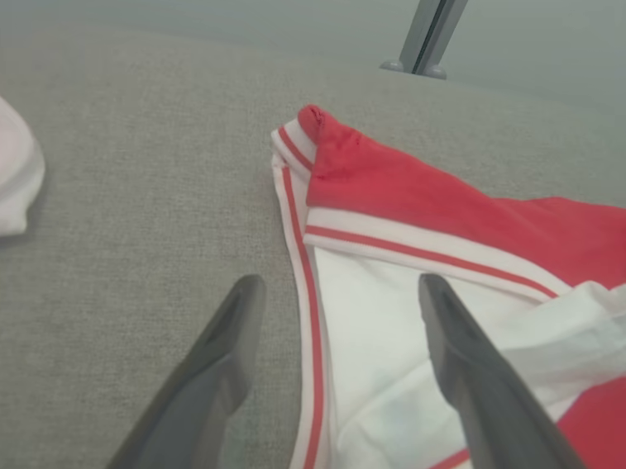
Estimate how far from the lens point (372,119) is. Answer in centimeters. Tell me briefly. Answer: Seen from the camera, point (372,119) lies at a depth of 27.0 cm.
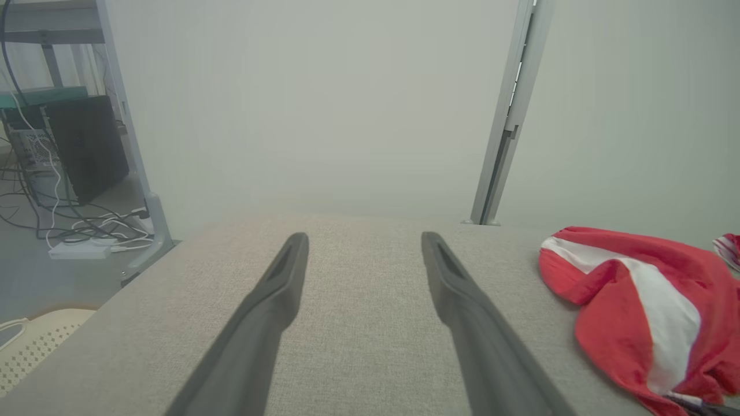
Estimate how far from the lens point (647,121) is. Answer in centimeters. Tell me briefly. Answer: Seen from the camera, point (647,121) lies at a depth of 64.5 cm.
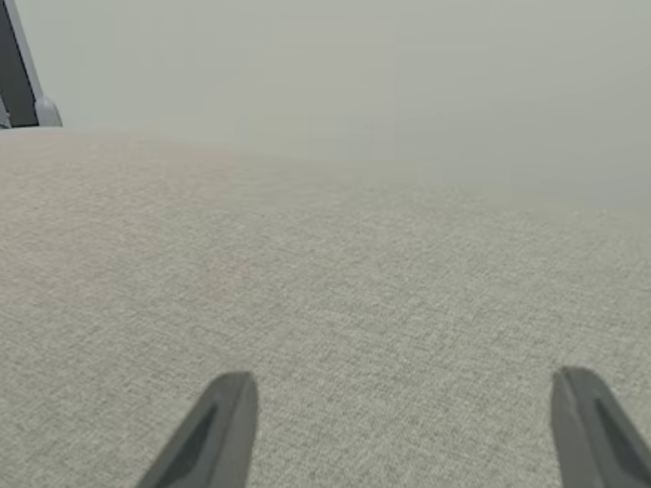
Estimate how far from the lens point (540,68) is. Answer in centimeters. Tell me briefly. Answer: Seen from the camera, point (540,68) lies at a depth of 61.4 cm.
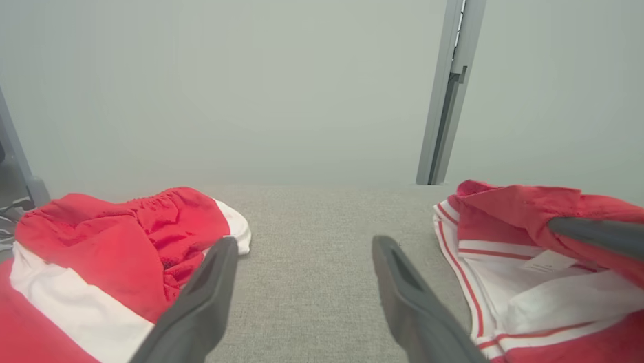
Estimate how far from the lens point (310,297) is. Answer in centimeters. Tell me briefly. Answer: Seen from the camera, point (310,297) lies at a depth of 25.8 cm.
